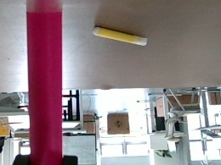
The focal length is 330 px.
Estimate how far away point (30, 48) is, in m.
0.137
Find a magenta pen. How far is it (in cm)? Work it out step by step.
Position in the image: (44, 64)
Edge pixels: (27, 70), (62, 71)
Span in the image = √((62 - 27)² + (71 - 70)²) = 35 px
True span ≈ 1.5 cm
Distance = focal length · true span / span in the image = 330 · 1.5 / 35 = 14.1 cm
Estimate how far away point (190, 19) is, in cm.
55.2
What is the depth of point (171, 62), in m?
0.838
